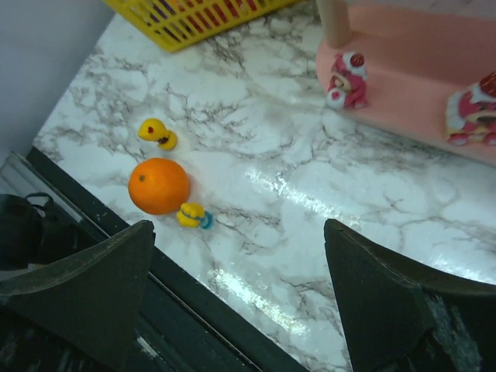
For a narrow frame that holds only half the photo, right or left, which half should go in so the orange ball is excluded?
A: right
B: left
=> A
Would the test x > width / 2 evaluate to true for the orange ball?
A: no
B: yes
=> A
